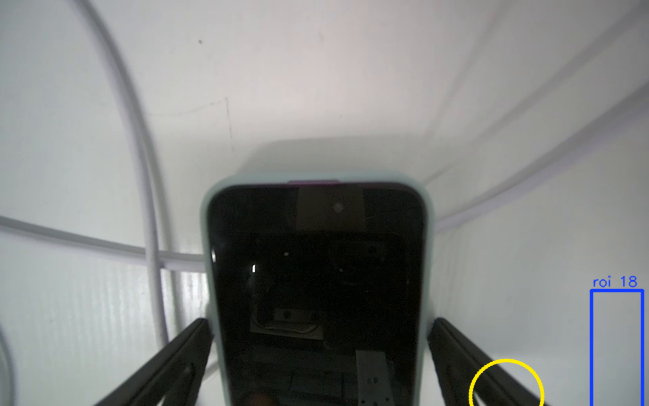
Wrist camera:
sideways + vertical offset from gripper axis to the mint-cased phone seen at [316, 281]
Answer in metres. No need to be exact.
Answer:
left: 0.00 / up: 0.03
